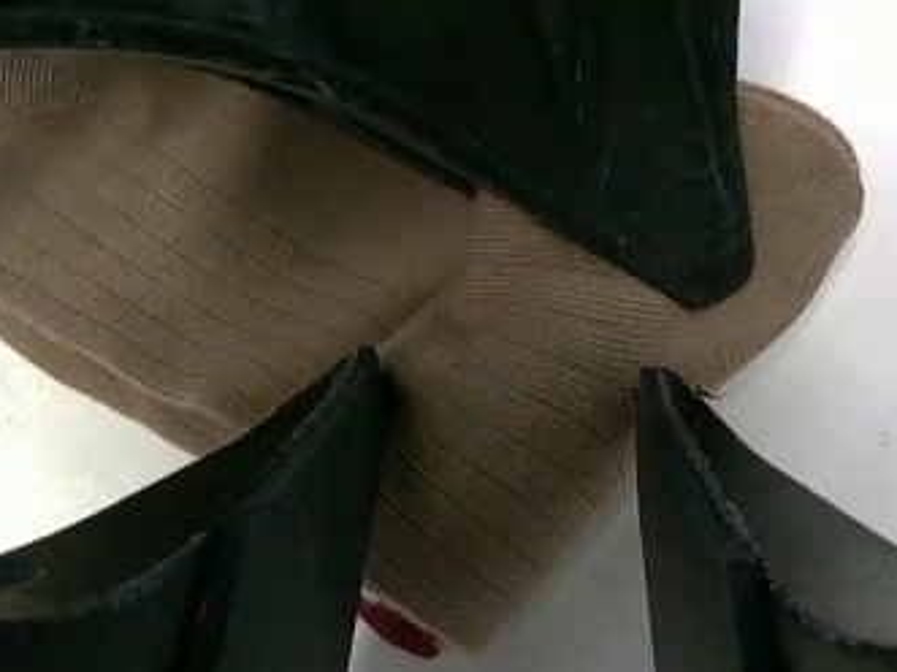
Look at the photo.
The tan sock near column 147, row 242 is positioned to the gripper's left.
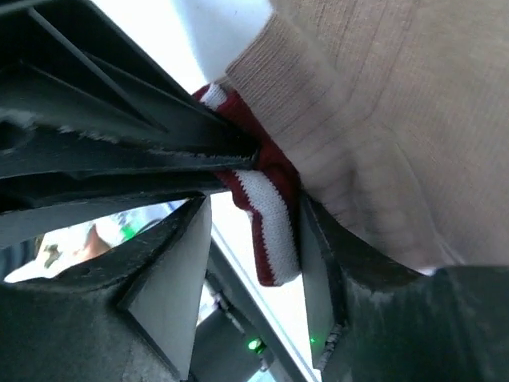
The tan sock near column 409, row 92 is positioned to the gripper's right.
